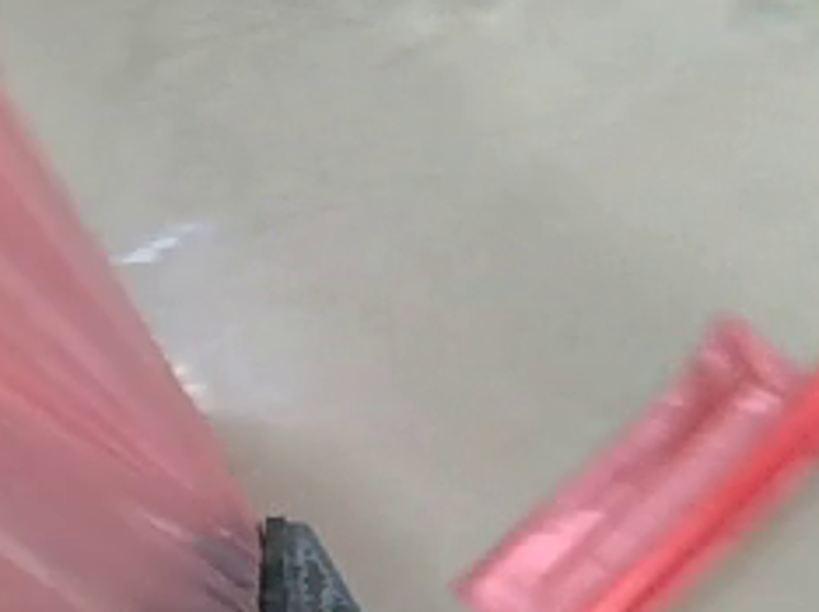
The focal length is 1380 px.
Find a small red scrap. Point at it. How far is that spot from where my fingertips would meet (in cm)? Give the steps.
Where the fingertips would meet: at (263, 551), depth ~ 14.9 cm
Small red scrap: at (705, 466), depth ~ 37.7 cm
Forward = object depth - fingertip depth = 37.7 - 14.9 = 22.8 cm
Right of the fingertips ~ 11.9 cm
Down from the fingertips ~ 0.5 cm
Total distance = sqrt(forward**2 + right**2 + down**2) = sqrt(22.8**2 + 11.9**2 + 0.5**2) = 25.7 cm
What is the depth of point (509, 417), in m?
0.39
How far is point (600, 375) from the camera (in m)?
0.39
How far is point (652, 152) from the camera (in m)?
0.41
